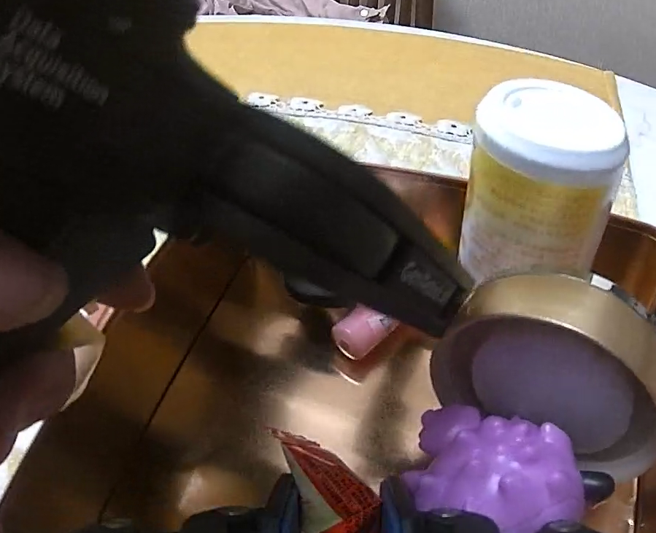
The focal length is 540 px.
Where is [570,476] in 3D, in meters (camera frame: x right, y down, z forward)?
(0.067, 0.055, 0.130)

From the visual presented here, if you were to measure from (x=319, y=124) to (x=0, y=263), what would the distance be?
1.012 feet

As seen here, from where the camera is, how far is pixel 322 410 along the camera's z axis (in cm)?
20.6

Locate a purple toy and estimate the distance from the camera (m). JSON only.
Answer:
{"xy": [500, 477], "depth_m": 0.129}

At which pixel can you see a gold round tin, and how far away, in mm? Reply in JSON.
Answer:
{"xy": [559, 367], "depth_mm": 136}

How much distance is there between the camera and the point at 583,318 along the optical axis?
12.9cm

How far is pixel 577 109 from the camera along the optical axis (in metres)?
0.142

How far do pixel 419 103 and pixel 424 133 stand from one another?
0.132ft

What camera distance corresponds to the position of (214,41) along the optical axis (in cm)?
50.5

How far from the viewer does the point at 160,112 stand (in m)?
0.077

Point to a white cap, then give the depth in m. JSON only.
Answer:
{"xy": [551, 122], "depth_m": 0.138}

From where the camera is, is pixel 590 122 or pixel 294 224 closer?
pixel 294 224

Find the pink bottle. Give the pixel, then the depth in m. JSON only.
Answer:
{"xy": [365, 331], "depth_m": 0.205}

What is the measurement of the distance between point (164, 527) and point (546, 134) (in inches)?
6.99

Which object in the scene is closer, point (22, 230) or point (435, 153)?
point (22, 230)

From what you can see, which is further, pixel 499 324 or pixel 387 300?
pixel 499 324

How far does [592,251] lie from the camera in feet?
0.495

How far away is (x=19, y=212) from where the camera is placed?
81mm

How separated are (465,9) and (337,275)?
3.827 feet

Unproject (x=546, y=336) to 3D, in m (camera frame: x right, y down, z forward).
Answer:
(0.057, 0.017, 0.133)

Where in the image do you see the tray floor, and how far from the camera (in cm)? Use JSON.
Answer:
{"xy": [238, 389], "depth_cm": 21.3}

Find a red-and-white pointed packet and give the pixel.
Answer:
(336, 484)

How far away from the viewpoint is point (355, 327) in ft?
0.673
